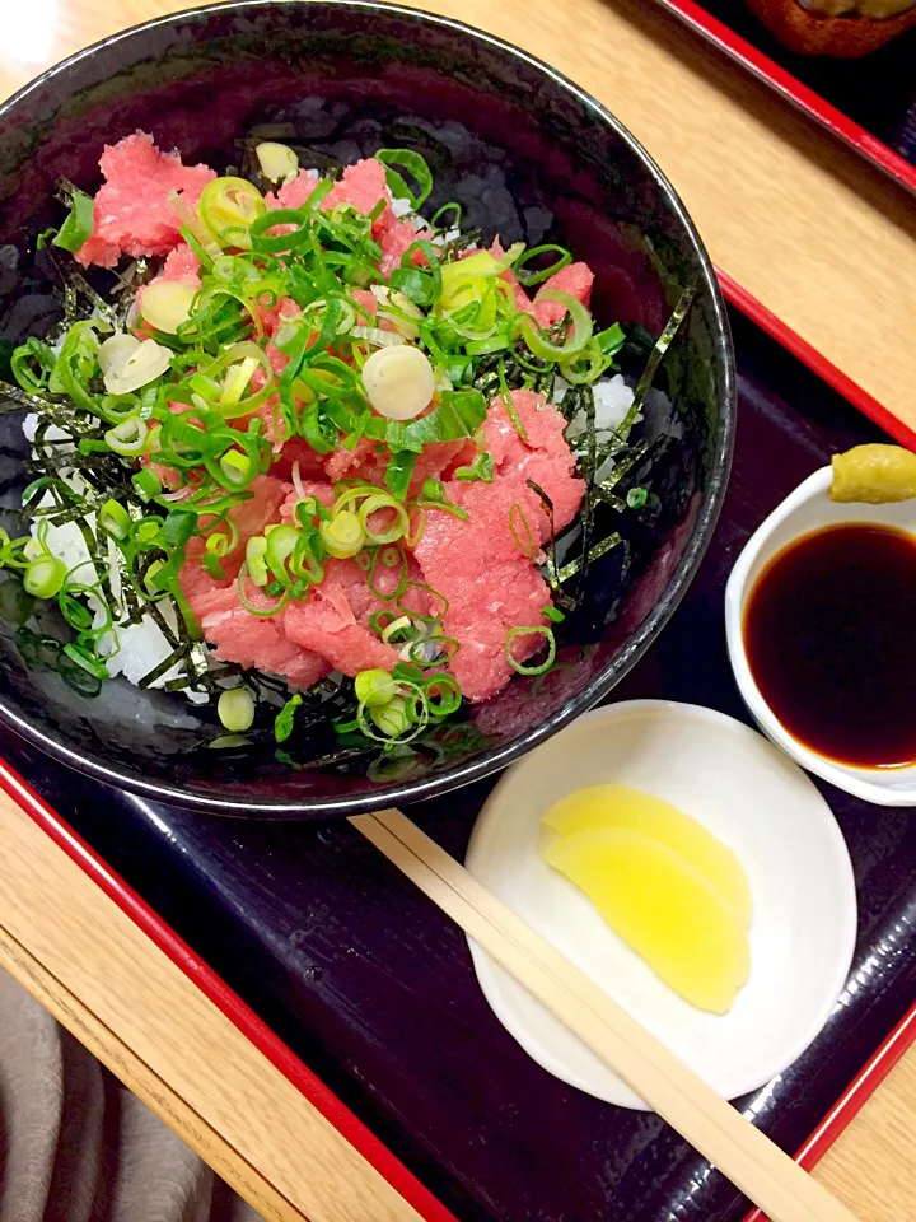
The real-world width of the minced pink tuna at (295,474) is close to 4.1 inches.
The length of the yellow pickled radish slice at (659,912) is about 2.1 inches.
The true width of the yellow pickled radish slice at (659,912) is 0.9 inches.
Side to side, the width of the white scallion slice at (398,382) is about 0.6 inches.
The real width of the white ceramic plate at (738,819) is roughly 3.7 inches.
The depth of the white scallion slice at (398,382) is 10.6 inches.
